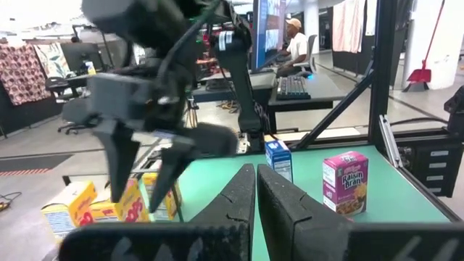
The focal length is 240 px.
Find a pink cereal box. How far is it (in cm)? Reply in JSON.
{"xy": [344, 167], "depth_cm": 42.9}
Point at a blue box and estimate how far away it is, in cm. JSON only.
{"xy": [278, 151], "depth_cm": 51.0}
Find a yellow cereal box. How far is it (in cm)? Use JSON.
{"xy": [167, 211], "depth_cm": 51.7}
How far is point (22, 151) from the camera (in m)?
3.653
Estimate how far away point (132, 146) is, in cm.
26.4
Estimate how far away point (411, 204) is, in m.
0.477
